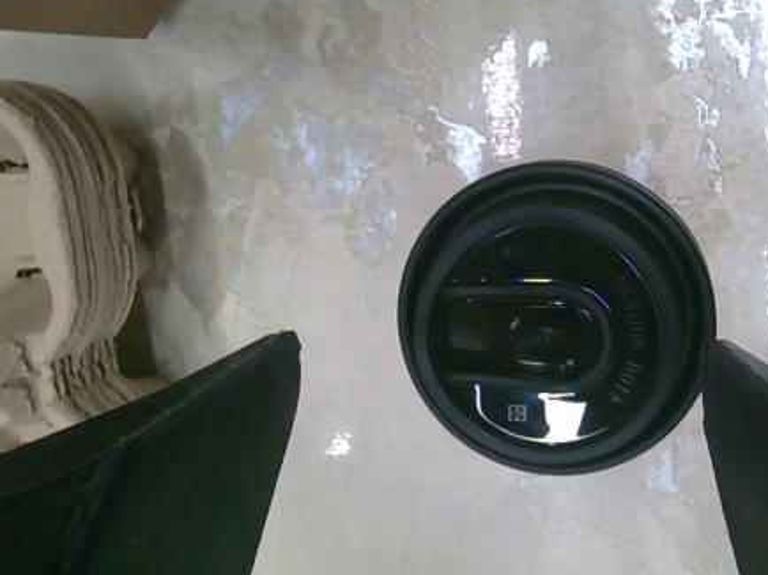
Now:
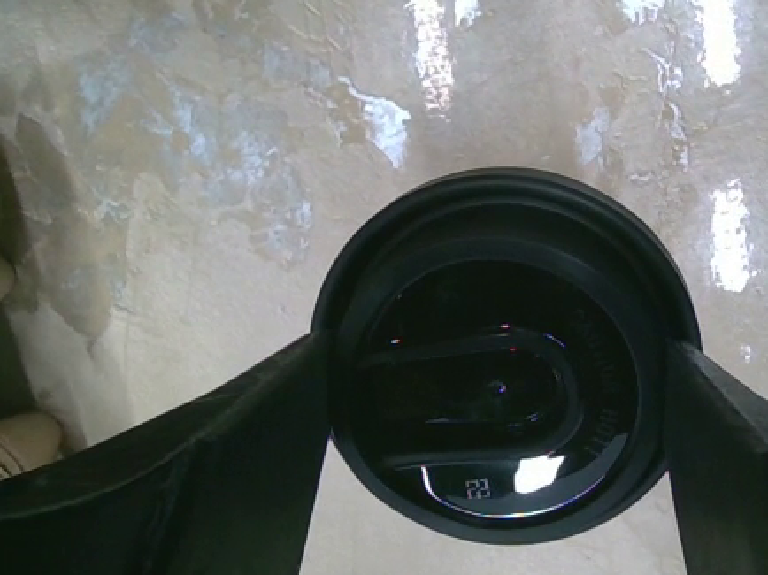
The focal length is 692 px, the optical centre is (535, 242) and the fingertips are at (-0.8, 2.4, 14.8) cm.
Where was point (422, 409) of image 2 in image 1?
[482, 340]
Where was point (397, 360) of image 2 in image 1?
[471, 295]
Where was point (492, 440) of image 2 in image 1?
[534, 374]
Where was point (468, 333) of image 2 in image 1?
[528, 282]
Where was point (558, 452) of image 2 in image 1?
[586, 392]
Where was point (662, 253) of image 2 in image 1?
[696, 251]
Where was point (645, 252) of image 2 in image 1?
[681, 244]
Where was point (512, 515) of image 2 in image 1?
[542, 440]
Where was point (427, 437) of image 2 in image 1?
[483, 363]
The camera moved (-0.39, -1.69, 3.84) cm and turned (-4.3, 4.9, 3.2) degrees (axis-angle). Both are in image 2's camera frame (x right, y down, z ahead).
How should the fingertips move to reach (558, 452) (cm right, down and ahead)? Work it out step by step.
Match in image 1: (586, 392)
Lens distortion: small
Without the rotation = (586, 392) rotated by (4.3, -4.9, -3.2) degrees = (533, 337)
Shift in y = 337 - 452 = -115 px
Pixels from centre = 337 - 242 = 95 px
Depth = (focal length * move down - pixels from centre * move ahead) / shift = (692 * (-1.69) - 95 * 3.84) / (-115) = (-1169.48 - 364.8) / (-115) = -1534.28 / (-115) = 13.3 cm
Right of the camera = (x - centre x) * depth / focal length = (558 - 535) * 13.3 / 692 = 0.4 cm
Down from the camera = (y - centre y) * depth / focal length = (452 - 242) * 13.3 / 692 = 4.0 cm
From the fingertips = (right, down, depth) - fingertips = (0.4, 4.0, 13.3) - (-0.8, 2.4, 14.8) = (1.2, 1.6, -1.5) cm
Between the fingers? yes
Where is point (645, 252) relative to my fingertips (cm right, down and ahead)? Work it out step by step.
Match in image 1: (681, 244)
Lens distortion: small
Without the rotation = (681, 244) rotated by (4.3, -4.9, -3.2) degrees = (619, 186)
Shift in y = 186 - 252 = -66 px
Pixels from centre = 186 - 242 = -56 px
Depth = (focal length * move down - pixels from centre * move ahead) / shift = (692 * (-1.69) - (-56) * 3.84) / (-66) = (-1169.48 - (-215.04)) / (-66) = -954.44 / (-66) = 14.5 cm
Right of the camera = (x - centre x) * depth / focal length = (645 - 535) * 14.5 / 692 = 2.3 cm
Down from the camera = (y - centre y) * depth / focal length = (252 - 242) * 14.5 / 692 = 0.2 cm
From the fingertips = (right, down, depth) - fingertips = (2.3, 0.2, 14.5) - (-0.8, 2.4, 14.8) = (3.1, -2.2, -0.3) cm
Between the fingers? maybe
